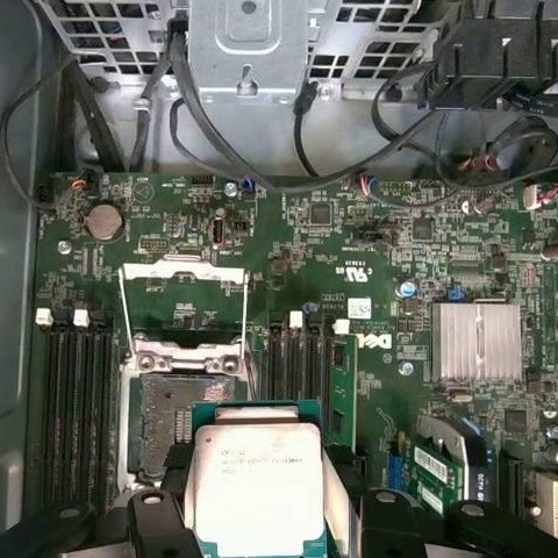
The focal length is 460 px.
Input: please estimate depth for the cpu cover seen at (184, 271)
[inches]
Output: 10.3 inches
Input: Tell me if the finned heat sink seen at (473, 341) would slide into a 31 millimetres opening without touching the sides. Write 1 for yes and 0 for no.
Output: 0
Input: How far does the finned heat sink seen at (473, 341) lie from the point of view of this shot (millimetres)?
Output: 248 millimetres
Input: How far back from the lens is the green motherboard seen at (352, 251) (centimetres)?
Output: 26.2 centimetres
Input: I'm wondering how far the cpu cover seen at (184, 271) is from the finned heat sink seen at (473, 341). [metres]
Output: 0.163 metres
